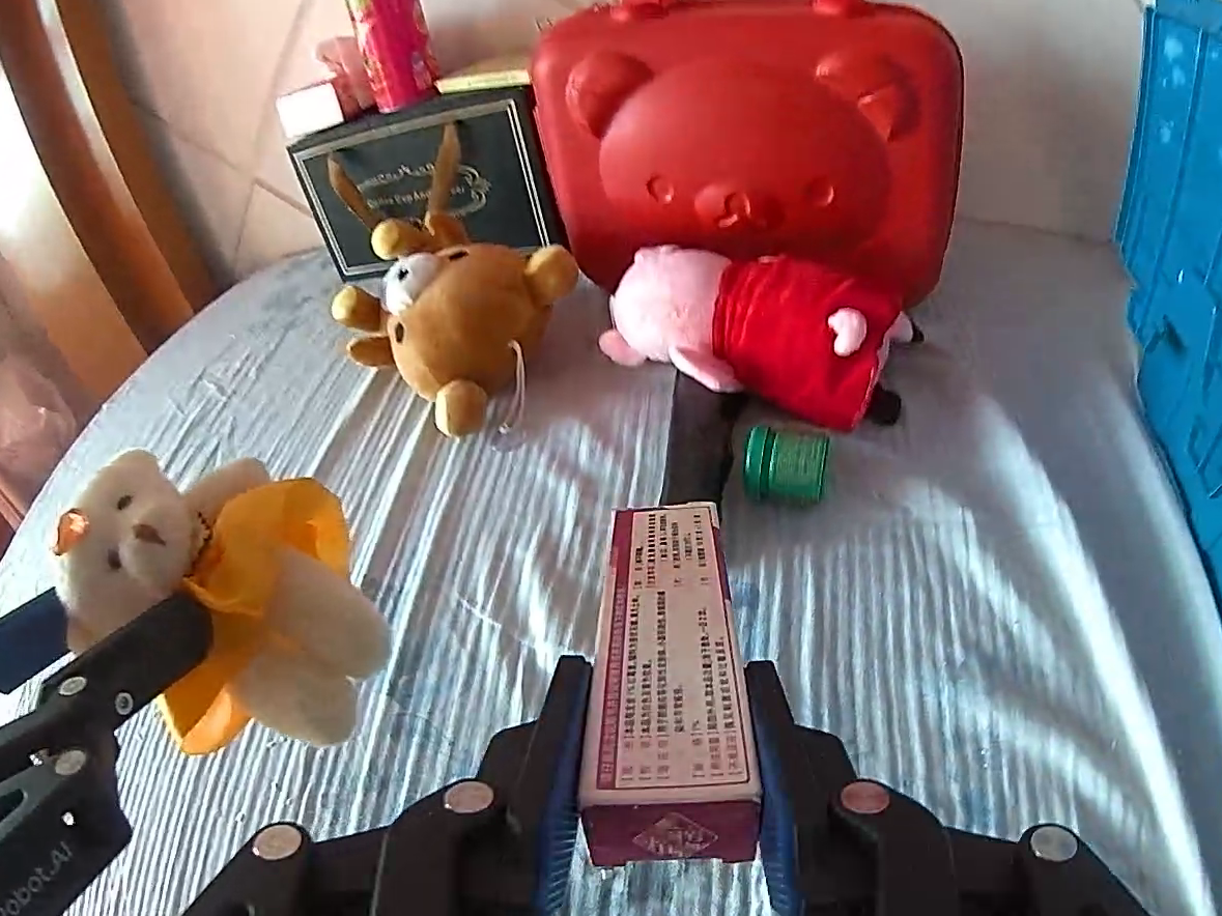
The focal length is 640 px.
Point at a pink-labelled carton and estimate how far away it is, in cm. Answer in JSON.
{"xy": [670, 765], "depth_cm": 9.3}
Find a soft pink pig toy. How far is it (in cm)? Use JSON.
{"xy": [802, 335], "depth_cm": 33.6}
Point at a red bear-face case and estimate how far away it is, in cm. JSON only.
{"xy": [727, 124], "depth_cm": 33.7}
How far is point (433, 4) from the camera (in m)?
0.457
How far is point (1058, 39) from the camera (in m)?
0.375
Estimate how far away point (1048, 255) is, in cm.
49.8
